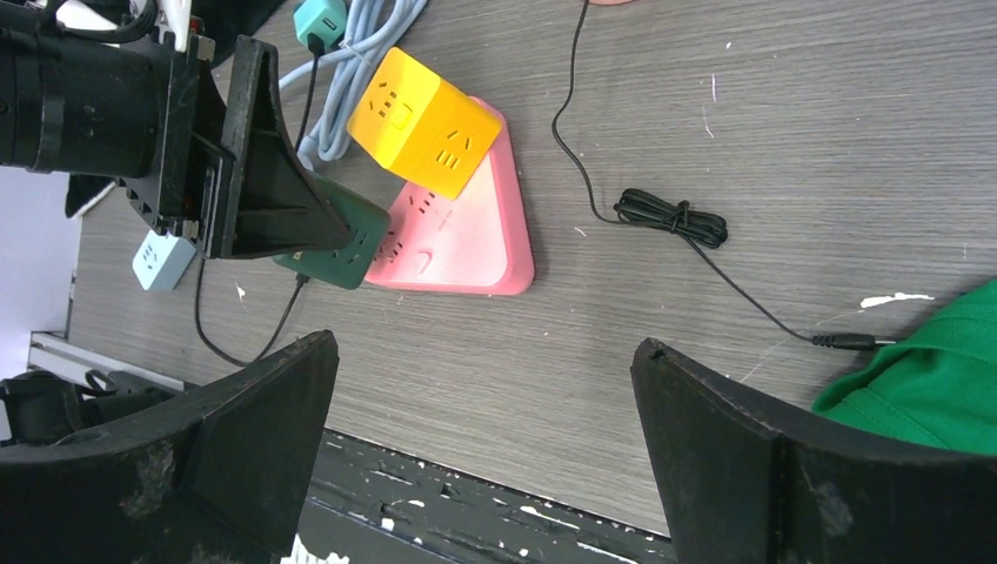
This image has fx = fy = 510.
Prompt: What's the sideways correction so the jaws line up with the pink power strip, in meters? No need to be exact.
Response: 0.02 to the left

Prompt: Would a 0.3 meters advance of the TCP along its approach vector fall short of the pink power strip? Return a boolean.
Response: False

